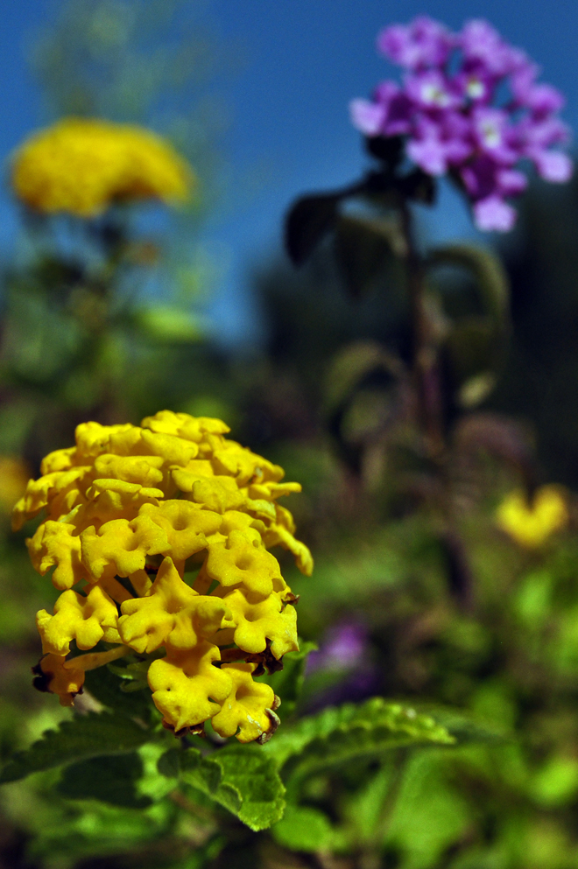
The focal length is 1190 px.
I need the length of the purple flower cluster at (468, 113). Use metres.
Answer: About 0.032 meters
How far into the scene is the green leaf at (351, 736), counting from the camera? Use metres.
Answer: About 0.122 meters
